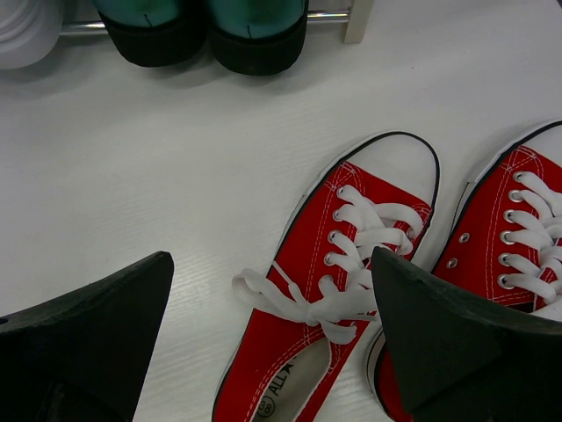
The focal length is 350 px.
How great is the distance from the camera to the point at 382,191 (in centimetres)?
23.1

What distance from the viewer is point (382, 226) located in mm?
219

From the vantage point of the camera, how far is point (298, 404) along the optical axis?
19.6 centimetres

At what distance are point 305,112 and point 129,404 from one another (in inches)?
9.59

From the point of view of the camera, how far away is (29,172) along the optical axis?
0.277 metres

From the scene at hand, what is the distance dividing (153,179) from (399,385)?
9.13 inches

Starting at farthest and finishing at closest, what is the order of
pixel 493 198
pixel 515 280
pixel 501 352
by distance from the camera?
pixel 493 198
pixel 515 280
pixel 501 352

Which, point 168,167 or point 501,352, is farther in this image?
point 168,167

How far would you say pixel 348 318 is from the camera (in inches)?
6.55

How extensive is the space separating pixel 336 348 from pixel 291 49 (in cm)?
20.1

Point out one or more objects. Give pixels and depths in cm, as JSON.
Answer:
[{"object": "red shoe", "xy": [342, 264], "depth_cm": 20.4}]

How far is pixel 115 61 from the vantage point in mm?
299

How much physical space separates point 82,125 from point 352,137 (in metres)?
0.225

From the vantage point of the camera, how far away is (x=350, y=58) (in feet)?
0.995

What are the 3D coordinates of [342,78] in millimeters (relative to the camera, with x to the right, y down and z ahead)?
(52, -116, 299)

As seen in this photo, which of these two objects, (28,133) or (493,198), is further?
(28,133)

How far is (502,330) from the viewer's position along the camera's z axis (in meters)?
0.062

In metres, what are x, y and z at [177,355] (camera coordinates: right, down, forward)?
(-0.076, 0.103, 0.250)
